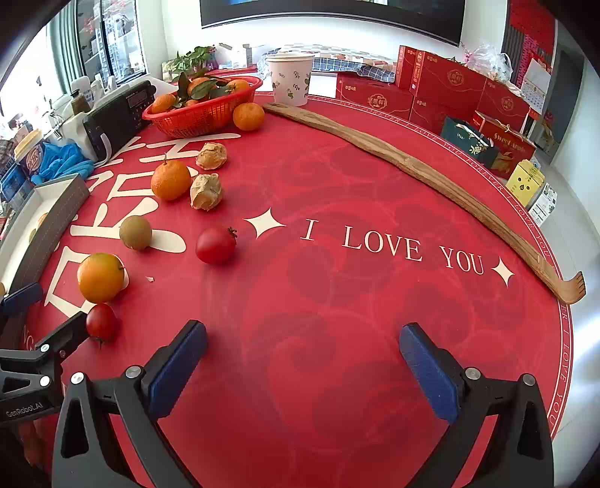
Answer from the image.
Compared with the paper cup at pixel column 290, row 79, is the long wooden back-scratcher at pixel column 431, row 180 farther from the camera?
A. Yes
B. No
B.
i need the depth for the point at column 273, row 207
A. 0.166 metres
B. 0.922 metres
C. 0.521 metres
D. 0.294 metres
A.
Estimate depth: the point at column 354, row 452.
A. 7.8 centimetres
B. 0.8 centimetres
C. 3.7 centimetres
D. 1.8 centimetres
A.
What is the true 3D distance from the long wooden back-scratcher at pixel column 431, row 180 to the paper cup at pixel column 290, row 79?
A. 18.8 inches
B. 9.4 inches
B.
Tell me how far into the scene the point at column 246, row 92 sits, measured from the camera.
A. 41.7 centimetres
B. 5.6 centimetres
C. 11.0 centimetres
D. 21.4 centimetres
D.
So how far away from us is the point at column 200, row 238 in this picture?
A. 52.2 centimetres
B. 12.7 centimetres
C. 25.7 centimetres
B.
